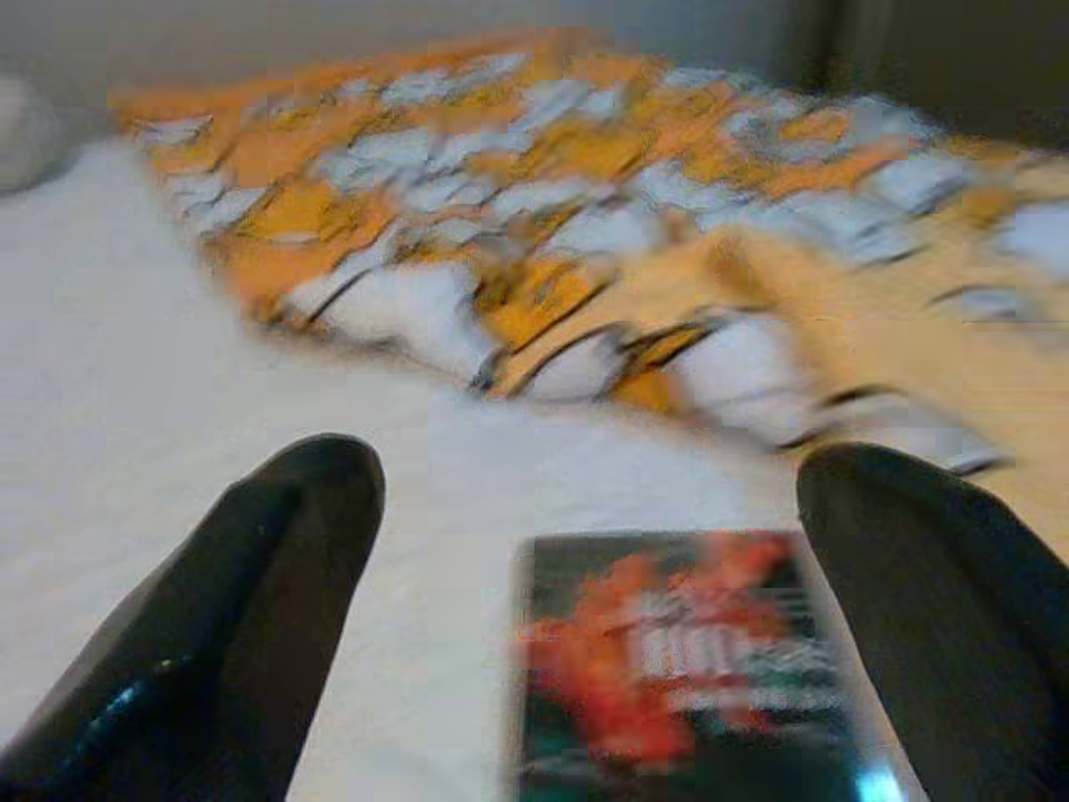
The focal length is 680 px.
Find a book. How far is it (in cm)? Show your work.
Pixel: (680, 680)
Opposite edges: (518, 666), (839, 666)
Size in pixels = 839 - 518 = 321 px
True size ~ 13.6 cm
Depth = focal length * true size / size in pixels = 680 * 13.6 / 321 = 28.8 cm
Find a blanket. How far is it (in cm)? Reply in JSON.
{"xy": [555, 216], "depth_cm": 62.0}
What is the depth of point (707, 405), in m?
0.397
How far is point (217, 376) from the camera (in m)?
0.471
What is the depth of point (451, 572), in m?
0.341
